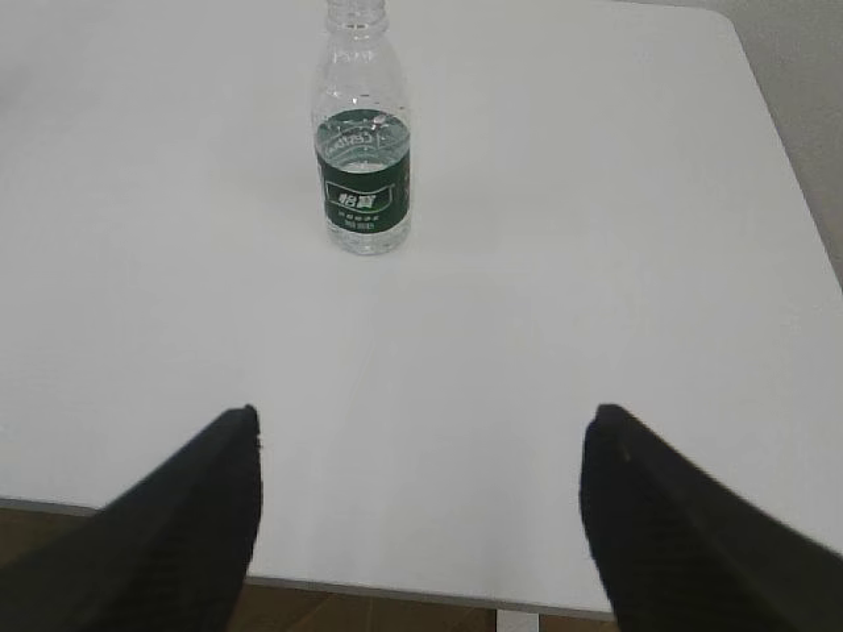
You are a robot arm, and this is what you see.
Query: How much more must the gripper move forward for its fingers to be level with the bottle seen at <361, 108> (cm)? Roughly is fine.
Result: 28 centimetres
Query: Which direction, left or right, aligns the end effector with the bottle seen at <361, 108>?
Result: left
